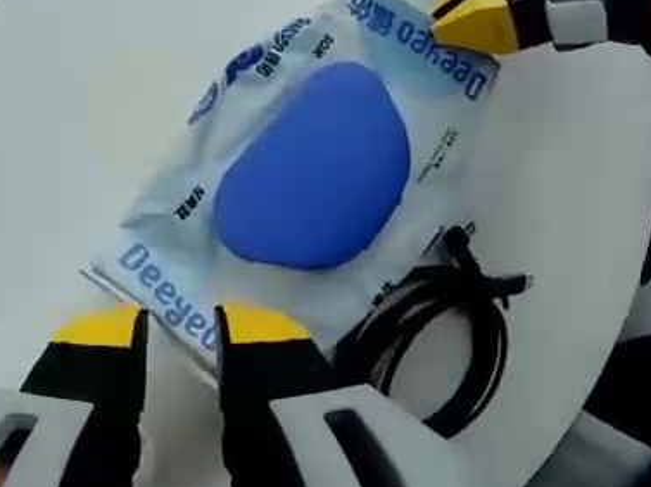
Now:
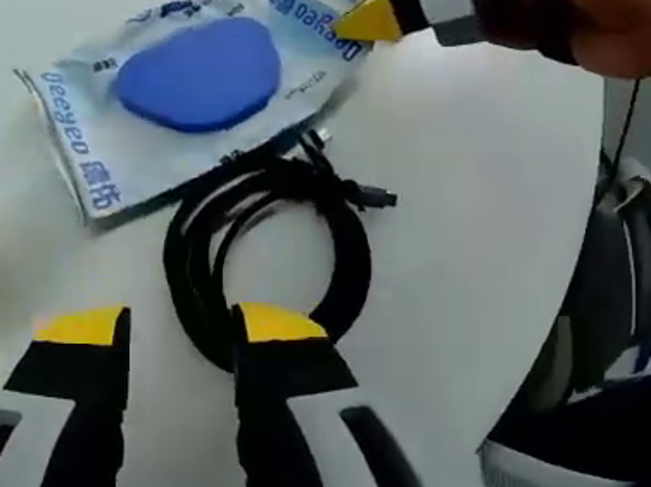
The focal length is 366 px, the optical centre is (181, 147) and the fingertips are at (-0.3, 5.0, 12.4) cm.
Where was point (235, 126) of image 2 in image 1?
[375, 242]
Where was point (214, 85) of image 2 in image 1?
[339, 189]
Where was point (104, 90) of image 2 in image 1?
[201, 236]
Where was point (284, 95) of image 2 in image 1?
[416, 178]
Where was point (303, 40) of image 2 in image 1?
[413, 74]
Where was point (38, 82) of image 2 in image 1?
[120, 275]
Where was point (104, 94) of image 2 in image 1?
[203, 241]
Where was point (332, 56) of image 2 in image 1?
[453, 94]
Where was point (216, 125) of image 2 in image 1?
[354, 249]
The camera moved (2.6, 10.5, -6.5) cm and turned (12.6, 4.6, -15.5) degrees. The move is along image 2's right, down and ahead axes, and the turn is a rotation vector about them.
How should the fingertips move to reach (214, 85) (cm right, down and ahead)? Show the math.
In image 1: (339, 189)
Lens distortion: small
Without the rotation = (339, 189) rotated by (-12.6, -4.6, 15.5) degrees = (286, 310)
Shift in y = 310 − 85 = 225 px
Pixels from centre = 310 − 147 = 163 px
Depth = (focal length × move down − pixels from centre × move ahead) ÷ shift = (366 × 10.5 − 163 × (-6.5)) ÷ 225 = (3843 − (-1059.5)) ÷ 225 = 4902.5 ÷ 225 = 21.8 cm
Right of the camera = (x − centre x) × depth ÷ focal length = (214 − 181) × 21.8 ÷ 366 = 2.0 cm
Down from the camera = (y − centre y) × depth ÷ focal length = (85 − 147) × 21.8 ÷ 366 = -3.7 cm
Offset = (right, down, depth) − fingertips = (2.0, -3.7, 21.8) − (-0.3, 5.0, 12.4) = (2.3, -8.7, 9.4) cm
Between the fingers? no
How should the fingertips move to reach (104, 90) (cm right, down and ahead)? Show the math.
In image 1: (201, 236)
Lens distortion: small
Without the rotation = (201, 236) rotated by (-12.6, -4.6, 15.5) degrees = (134, 325)
Shift in y = 325 − 90 = 235 px
Pixels from centre = 325 − 147 = 178 px
Depth = (focal length × move down − pixels from centre × move ahead) ÷ shift = (366 × 10.5 − 178 × (-6.5)) ÷ 235 = (3843 − (-1157)) ÷ 235 = 5000 ÷ 235 = 21.3 cm
Right of the camera = (x − centre x) × depth ÷ focal length = (104 − 181) × 21.3 ÷ 366 = -4.5 cm
Down from the camera = (y − centre y) × depth ÷ focal length = (90 − 147) × 21.3 ÷ 366 = -3.3 cm
Offset = (right, down, depth) − fingertips = (-4.5, -3.3, 21.3) − (-0.3, 5.0, 12.4) = (-4.2, -8.3, 8.9) cm
Between the fingers? no
